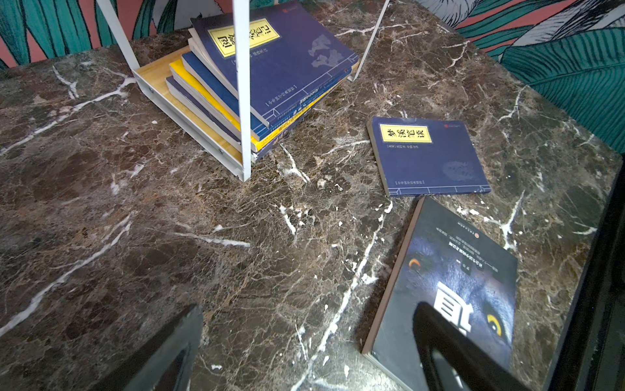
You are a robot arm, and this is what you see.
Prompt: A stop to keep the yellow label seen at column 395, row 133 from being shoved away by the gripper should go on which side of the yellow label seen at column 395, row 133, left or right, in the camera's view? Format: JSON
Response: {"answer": "right"}

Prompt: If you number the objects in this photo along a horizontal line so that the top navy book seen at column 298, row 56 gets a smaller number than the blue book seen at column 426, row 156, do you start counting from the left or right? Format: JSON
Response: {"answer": "left"}

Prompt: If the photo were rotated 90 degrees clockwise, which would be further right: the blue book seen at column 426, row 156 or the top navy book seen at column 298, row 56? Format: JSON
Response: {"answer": "the top navy book"}

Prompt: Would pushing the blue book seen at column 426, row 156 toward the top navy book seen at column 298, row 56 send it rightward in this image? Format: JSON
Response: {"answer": "no"}

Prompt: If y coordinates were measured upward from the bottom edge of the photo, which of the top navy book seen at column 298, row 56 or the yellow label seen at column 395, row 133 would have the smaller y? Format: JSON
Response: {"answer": "the yellow label"}

